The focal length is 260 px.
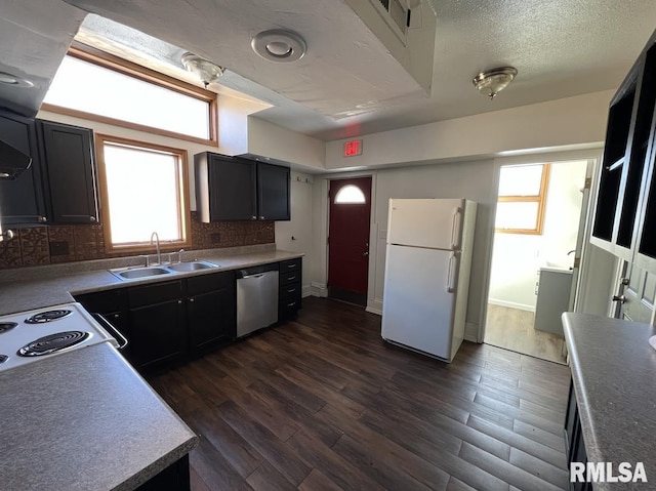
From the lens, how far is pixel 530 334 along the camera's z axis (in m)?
3.29

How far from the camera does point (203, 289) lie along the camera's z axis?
2578 millimetres

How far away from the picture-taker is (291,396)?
83.7 inches

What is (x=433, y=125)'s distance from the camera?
2.96 meters

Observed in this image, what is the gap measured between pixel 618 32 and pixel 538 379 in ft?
8.65

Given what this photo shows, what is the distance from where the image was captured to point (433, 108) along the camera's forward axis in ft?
8.41

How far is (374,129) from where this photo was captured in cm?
326

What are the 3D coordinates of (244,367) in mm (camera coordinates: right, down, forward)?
(-806, 1177, 2482)

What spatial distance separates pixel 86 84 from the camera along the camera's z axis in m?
2.30

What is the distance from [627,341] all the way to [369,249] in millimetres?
2957

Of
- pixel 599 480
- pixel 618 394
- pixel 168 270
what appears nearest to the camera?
pixel 599 480

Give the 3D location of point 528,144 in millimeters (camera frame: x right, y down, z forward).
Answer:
(1897, -961, 2436)

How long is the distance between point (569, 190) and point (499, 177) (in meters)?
1.78

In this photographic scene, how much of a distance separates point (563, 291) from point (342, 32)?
3937mm

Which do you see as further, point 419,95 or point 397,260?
point 397,260

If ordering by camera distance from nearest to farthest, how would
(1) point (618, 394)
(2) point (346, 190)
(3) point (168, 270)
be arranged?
(1) point (618, 394) → (3) point (168, 270) → (2) point (346, 190)

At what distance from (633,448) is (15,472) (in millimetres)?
1451

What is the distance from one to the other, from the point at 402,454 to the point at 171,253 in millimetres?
2815

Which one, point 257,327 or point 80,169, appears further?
point 257,327

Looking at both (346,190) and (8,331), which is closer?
(8,331)

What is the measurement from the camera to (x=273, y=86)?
1.43 meters

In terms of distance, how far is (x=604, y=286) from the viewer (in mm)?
2436

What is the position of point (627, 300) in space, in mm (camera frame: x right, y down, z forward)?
(1966, 363, 1687)
